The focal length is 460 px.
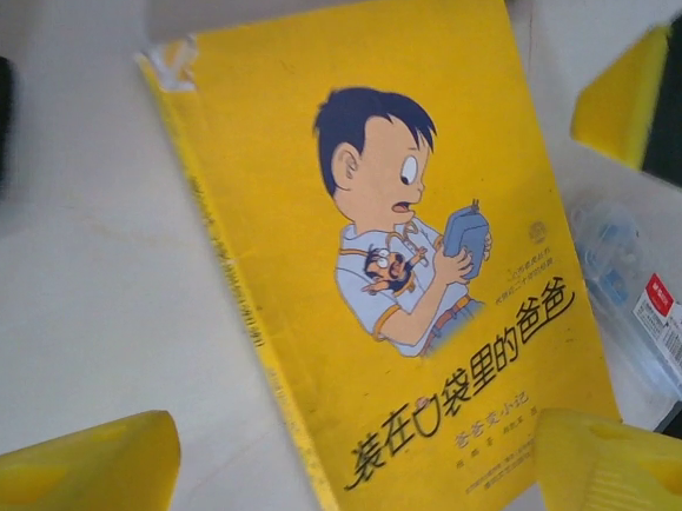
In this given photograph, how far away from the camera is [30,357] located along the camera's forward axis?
13.2 cm

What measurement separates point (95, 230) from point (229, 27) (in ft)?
0.26

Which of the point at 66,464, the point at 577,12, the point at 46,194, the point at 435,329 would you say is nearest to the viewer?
the point at 66,464

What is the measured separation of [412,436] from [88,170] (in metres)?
0.14

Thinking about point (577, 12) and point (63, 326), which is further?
point (577, 12)

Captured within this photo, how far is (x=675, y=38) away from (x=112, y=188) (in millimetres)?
154

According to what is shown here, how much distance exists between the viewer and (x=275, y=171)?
149 mm

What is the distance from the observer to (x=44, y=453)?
7.4 centimetres

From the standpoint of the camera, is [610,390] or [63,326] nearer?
[63,326]

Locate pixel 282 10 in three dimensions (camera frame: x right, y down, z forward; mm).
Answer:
(-21, -86, 162)

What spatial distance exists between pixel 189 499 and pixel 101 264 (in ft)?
0.27

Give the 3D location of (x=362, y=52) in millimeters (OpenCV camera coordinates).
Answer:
(7, -71, 162)

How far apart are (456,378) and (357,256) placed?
0.07m

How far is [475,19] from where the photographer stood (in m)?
0.18

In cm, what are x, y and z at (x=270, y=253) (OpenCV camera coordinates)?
(-2.3, -0.1, 14.9)

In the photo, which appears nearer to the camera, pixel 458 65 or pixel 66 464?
pixel 66 464

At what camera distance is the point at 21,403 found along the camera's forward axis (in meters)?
0.13

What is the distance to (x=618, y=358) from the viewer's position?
246 mm

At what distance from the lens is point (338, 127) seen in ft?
0.52

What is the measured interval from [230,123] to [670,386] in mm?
267

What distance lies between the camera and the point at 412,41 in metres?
0.17

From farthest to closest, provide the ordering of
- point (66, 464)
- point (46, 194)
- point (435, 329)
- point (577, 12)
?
point (577, 12), point (435, 329), point (46, 194), point (66, 464)

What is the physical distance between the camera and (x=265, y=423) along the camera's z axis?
0.531 feet
